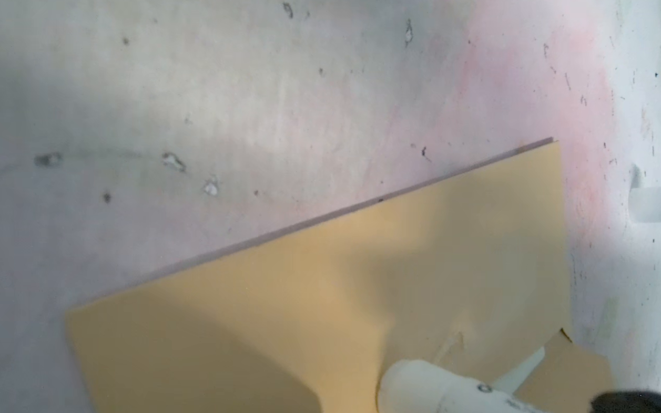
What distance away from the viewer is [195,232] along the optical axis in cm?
7.7

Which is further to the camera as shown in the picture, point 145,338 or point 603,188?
point 603,188

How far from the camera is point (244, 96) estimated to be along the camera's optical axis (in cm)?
8.7

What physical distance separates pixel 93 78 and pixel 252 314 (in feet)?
0.183

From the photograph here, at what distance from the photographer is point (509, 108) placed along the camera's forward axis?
168 mm

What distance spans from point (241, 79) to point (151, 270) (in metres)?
0.046

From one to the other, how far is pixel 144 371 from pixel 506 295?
14.7cm

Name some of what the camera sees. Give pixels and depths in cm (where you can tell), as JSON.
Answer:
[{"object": "small white cap", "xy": [653, 204], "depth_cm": 27.4}, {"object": "white strip", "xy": [514, 380]}, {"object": "mustard-yellow envelope", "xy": [308, 282], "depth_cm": 9.4}]

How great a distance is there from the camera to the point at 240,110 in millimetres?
86

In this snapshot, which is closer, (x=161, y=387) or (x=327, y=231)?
(x=161, y=387)

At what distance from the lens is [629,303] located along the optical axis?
0.288m

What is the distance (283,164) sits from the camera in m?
0.092

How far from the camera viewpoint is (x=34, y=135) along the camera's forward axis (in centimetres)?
6.2

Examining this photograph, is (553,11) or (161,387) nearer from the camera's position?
(161,387)

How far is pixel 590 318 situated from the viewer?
9.12 inches

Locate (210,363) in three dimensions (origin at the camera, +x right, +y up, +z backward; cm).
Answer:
(-2.7, -3.4, -7.6)

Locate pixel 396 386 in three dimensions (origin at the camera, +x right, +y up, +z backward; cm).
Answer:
(2.0, -5.2, -10.3)

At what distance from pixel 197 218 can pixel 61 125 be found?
2.9cm
